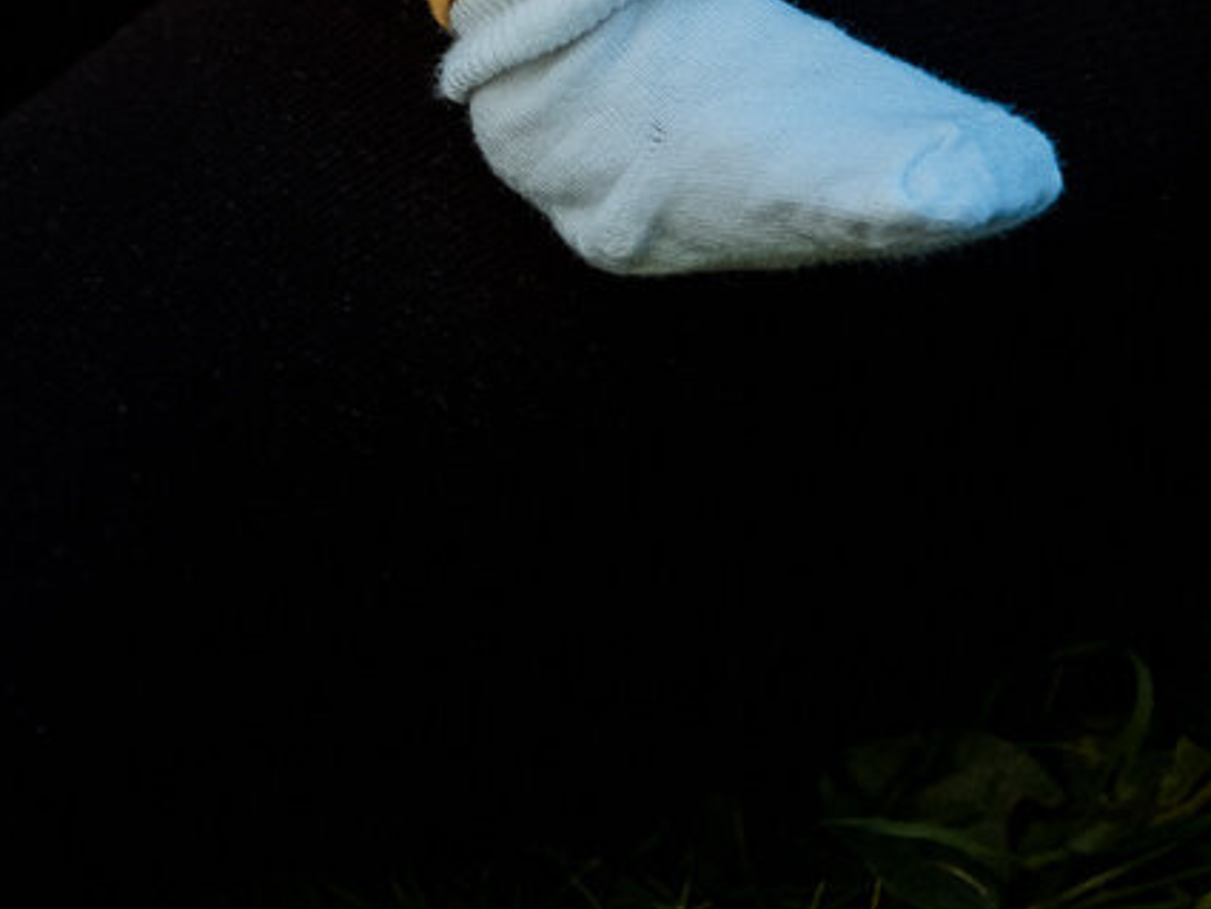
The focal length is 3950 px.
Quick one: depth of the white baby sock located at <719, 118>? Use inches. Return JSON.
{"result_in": 25.6}
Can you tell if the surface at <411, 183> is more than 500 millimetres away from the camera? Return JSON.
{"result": true}
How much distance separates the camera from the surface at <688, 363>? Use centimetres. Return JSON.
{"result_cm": 71.6}
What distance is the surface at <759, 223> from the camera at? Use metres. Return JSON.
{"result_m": 0.650}
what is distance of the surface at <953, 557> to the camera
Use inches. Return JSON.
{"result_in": 30.2}
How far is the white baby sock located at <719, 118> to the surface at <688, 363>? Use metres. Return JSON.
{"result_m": 0.078}
